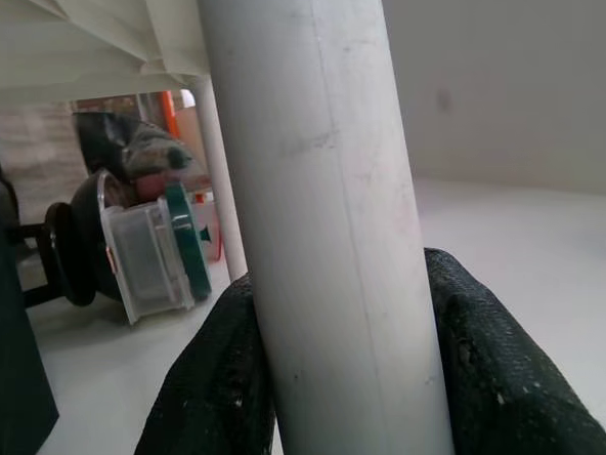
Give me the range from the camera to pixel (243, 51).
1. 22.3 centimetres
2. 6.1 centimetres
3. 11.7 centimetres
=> 2. 6.1 centimetres
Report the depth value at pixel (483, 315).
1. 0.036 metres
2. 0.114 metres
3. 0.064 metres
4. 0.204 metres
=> 3. 0.064 metres
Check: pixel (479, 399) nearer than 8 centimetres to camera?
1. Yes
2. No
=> 1. Yes
